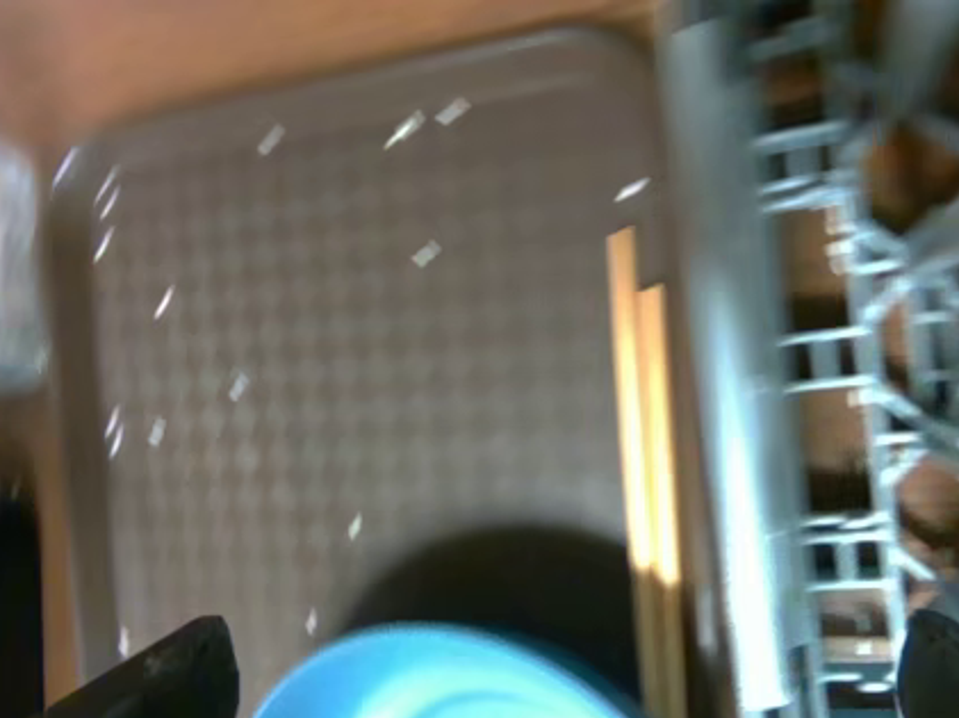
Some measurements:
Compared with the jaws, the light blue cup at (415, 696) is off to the left.
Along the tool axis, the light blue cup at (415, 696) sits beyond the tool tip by 0.150 meters.
